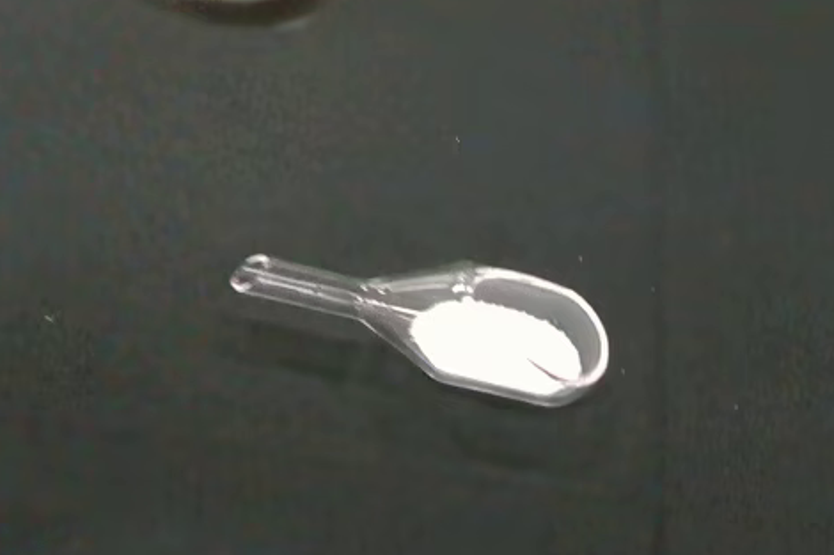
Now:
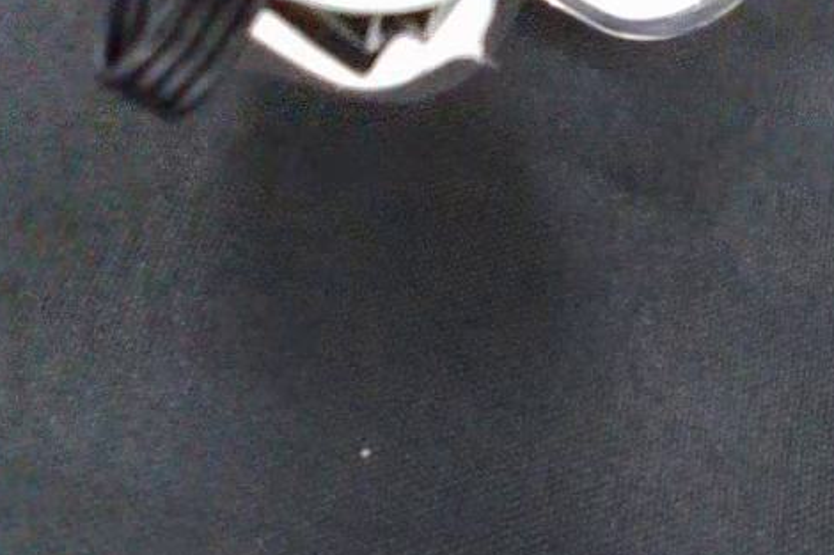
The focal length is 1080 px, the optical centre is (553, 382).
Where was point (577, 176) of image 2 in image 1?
[530, 521]
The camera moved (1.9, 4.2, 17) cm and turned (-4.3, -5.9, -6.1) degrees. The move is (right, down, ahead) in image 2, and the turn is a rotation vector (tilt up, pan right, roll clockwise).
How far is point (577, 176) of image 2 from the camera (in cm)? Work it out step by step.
Same point in image 1: (530, 521)
Lens distortion: small
Without the rotation = (530, 521) rotated by (4.3, 5.9, 6.1) degrees = (631, 442)
Disparity in y = 442 - 176 = 266 px
Pixels from centre = 442 - 382 = 60 px
Depth = (focal length × move down - pixels from centre × move ahead) / disparity = (1080 × 4.2 - 60 × 17) / 266 = (4536 - 1020) / 266 = 3516 / 266 = 13.2 cm
